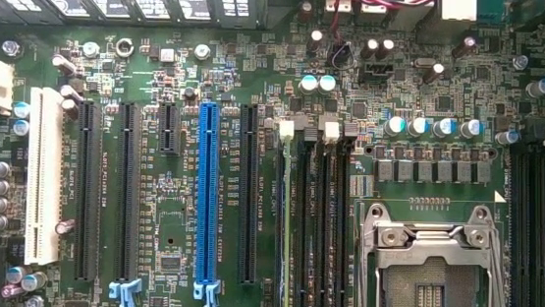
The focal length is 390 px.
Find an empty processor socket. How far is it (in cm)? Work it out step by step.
Location: (433, 295)
Edge pixels: (374, 300), (504, 304)
Size in pixels = sqrt((504 - 374)^2 + (304 - 300)^2) = 130 px
Actual size: about 7.0 cm
Distance = focal length * actual size / size in pixels = 390 * 7.0 / 130 = 21.0 cm
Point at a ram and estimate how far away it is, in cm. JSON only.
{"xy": [286, 235], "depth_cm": 20.0}
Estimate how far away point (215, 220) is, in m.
0.199
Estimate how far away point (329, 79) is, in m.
0.199
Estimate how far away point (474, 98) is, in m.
0.210
